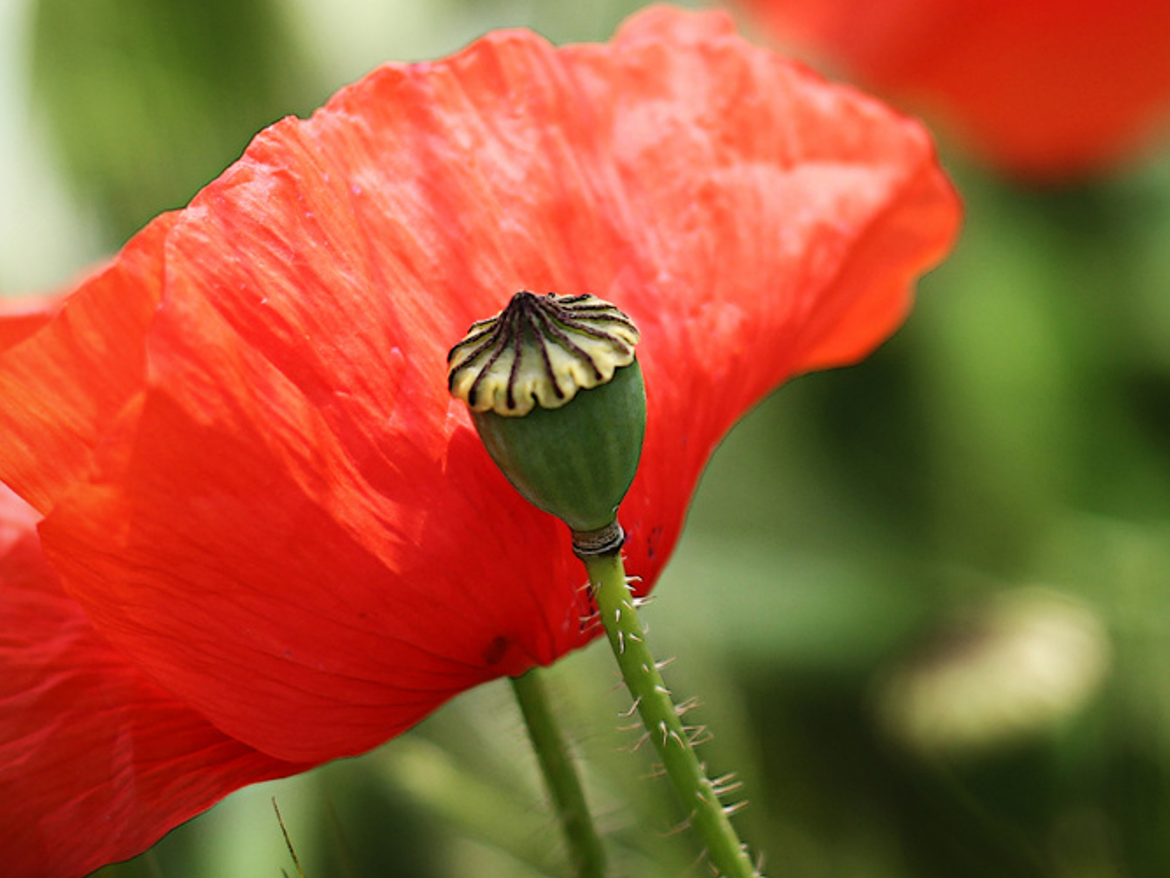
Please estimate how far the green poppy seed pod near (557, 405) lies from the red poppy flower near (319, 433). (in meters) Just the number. 0.020
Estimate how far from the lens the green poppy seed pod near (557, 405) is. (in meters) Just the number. 0.127
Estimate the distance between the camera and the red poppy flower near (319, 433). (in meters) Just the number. 0.140
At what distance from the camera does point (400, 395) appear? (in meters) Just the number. 0.141
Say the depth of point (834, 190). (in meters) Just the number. 0.150
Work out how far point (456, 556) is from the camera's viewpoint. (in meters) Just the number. 0.142
